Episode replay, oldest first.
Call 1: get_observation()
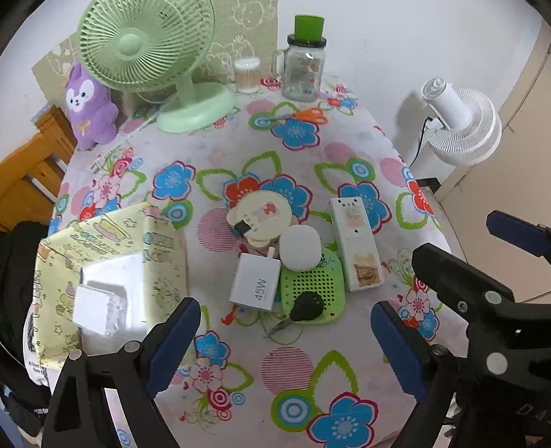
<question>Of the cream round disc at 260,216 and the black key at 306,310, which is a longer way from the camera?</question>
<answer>The cream round disc</answer>
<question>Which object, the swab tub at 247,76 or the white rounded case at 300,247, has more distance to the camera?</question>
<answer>The swab tub</answer>
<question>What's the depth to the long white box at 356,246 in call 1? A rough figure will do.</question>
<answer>About 254 mm</answer>
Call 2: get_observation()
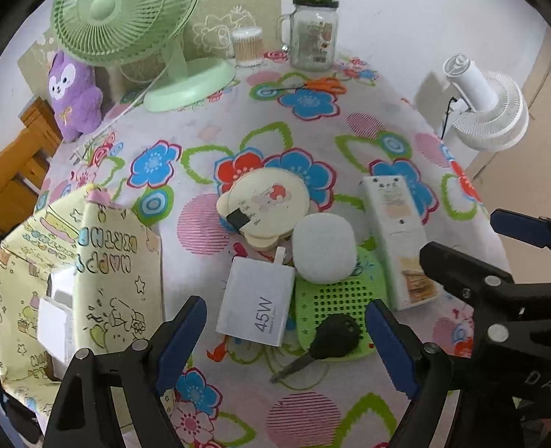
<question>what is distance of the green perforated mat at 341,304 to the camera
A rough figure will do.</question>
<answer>About 154 mm</answer>
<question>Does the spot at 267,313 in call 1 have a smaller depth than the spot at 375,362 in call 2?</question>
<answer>No</answer>
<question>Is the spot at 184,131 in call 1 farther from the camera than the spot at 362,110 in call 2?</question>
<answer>Yes</answer>
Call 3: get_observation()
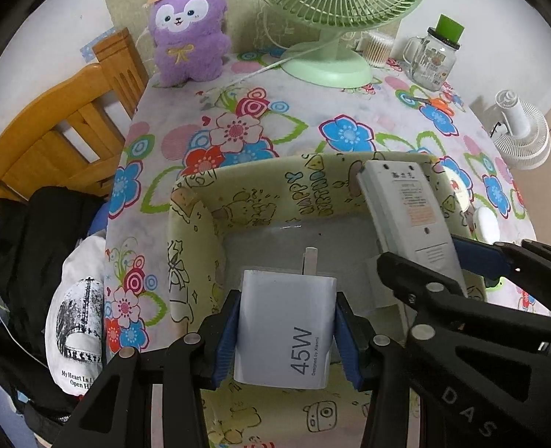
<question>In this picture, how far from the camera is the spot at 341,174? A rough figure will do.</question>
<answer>About 148 mm</answer>
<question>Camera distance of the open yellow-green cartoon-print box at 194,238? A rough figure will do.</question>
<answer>About 138 mm</answer>
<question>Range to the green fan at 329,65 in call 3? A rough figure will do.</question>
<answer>About 312 mm</answer>
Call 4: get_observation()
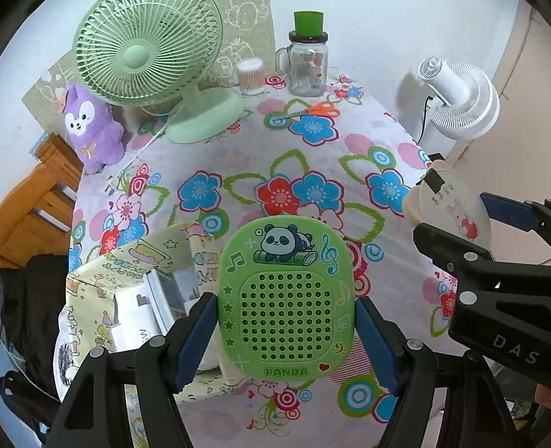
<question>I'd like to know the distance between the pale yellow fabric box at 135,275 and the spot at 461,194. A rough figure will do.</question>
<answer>About 333 mm</answer>
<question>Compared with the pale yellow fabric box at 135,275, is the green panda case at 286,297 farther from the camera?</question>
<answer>No</answer>
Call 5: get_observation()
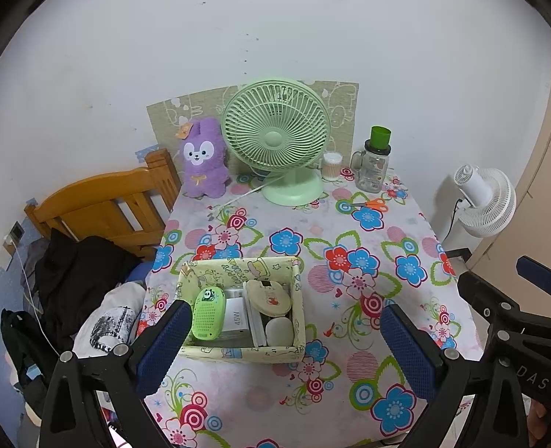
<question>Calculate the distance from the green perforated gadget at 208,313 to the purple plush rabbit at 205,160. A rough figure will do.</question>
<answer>About 399 mm</answer>
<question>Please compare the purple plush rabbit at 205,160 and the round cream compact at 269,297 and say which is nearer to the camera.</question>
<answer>The round cream compact</answer>
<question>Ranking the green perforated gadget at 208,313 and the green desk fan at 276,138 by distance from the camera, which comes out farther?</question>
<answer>The green desk fan</answer>
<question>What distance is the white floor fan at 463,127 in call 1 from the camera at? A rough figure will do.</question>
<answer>About 447 mm</answer>
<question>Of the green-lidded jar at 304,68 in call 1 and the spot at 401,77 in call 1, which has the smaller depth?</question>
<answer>The green-lidded jar at 304,68 in call 1</answer>
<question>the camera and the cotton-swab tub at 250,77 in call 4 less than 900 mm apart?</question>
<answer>Yes</answer>
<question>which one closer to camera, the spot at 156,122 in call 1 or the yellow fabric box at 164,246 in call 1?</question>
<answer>The yellow fabric box at 164,246 in call 1</answer>
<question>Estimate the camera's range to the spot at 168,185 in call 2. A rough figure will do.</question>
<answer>About 225 mm</answer>
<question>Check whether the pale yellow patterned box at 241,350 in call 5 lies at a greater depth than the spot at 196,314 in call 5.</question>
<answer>No</answer>
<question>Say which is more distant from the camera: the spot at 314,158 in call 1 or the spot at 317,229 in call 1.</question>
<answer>The spot at 314,158 in call 1</answer>
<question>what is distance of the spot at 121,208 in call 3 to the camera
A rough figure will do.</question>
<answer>About 235 mm</answer>
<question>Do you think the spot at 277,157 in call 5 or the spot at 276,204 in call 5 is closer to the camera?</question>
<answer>The spot at 277,157 in call 5</answer>
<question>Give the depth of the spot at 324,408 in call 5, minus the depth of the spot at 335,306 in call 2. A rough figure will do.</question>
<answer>108 mm</answer>
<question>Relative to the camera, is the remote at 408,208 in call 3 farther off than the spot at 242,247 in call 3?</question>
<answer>No</answer>
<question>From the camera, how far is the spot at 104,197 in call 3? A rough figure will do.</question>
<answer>About 618 mm</answer>
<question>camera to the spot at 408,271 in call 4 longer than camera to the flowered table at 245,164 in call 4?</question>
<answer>No</answer>
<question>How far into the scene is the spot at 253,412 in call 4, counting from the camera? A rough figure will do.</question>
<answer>About 193 mm</answer>
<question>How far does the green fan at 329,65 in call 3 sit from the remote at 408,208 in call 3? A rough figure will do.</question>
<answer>About 333 mm</answer>
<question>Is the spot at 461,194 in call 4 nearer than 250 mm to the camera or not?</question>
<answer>Yes</answer>
